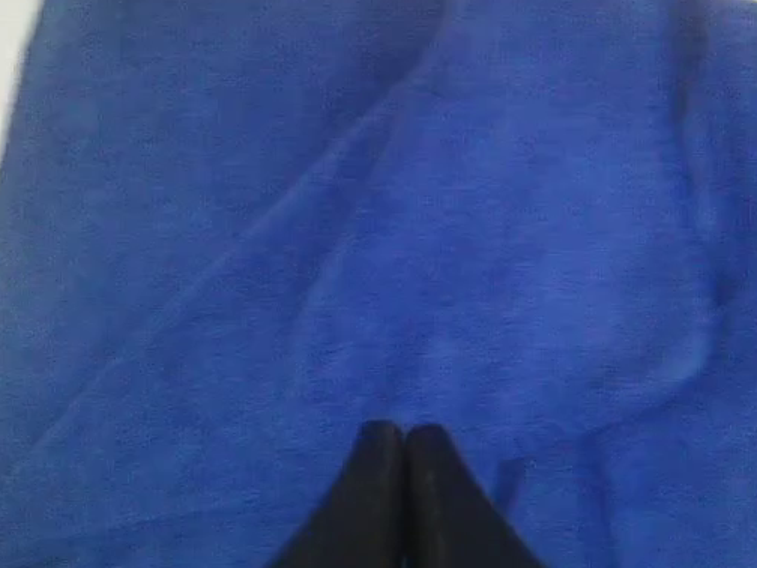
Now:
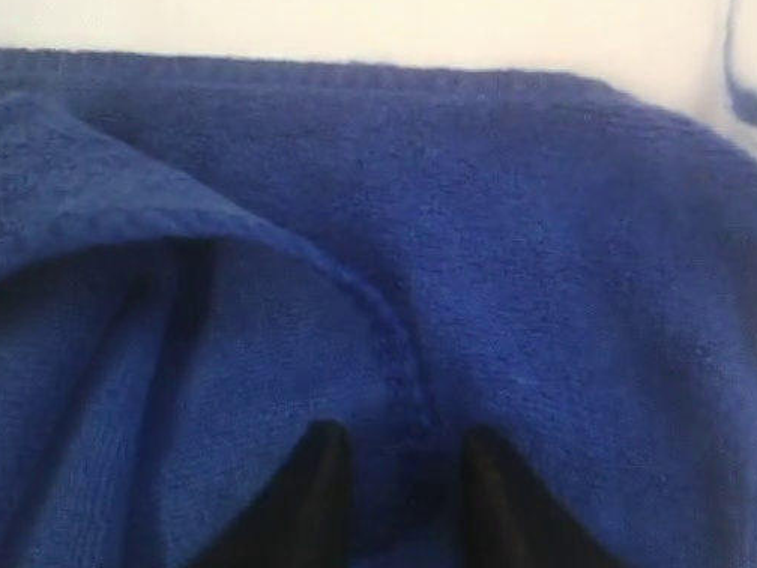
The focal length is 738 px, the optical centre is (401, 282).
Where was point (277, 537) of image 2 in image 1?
on the gripper
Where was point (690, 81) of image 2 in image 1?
out of view
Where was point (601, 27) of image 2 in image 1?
out of view
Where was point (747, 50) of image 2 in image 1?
out of view
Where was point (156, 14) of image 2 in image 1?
out of view
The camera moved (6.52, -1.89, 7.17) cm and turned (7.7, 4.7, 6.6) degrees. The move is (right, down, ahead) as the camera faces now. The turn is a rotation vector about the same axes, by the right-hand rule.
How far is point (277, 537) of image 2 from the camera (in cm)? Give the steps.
In image 1: it moves with the camera, so can't triangulate
Estimated depth ≈ 8.1 cm
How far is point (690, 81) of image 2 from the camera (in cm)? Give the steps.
In image 1: out of view, so can't triangulate
Estimated depth ≈ 13.0 cm
